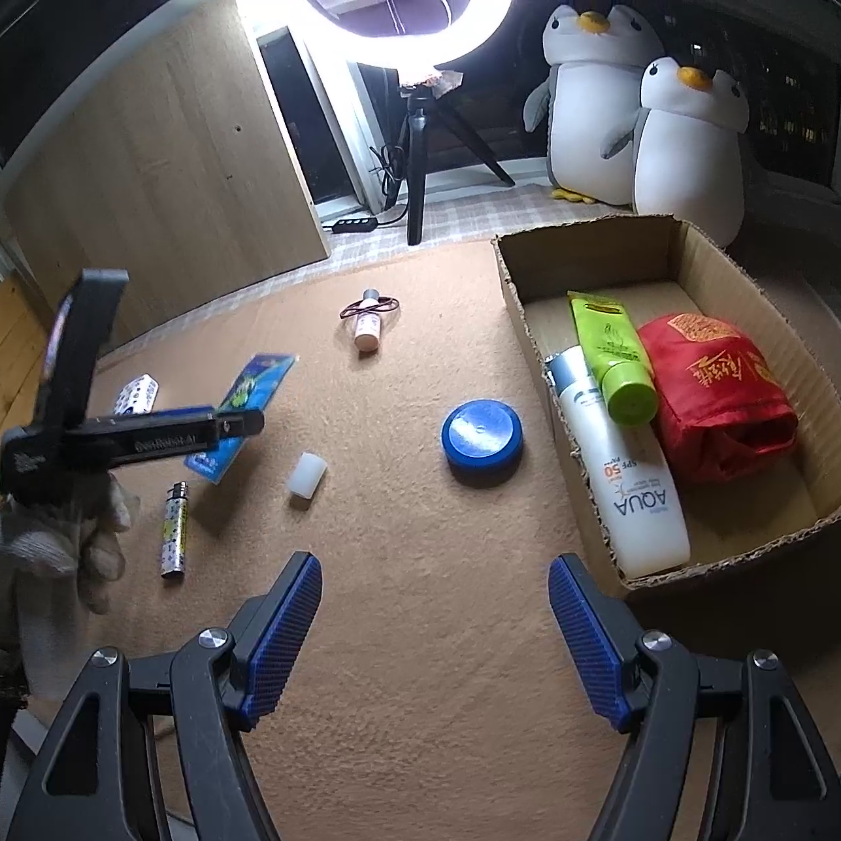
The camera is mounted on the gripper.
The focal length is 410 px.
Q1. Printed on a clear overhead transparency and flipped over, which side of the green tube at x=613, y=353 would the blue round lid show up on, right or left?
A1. right

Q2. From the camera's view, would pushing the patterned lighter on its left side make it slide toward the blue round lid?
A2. yes

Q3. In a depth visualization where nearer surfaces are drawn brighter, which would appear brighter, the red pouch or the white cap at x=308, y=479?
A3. the red pouch

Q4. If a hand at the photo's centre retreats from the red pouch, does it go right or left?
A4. left

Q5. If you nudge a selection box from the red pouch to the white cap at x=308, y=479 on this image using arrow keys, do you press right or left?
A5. left

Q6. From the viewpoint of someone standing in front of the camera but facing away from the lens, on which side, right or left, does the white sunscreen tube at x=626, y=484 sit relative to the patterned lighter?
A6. right

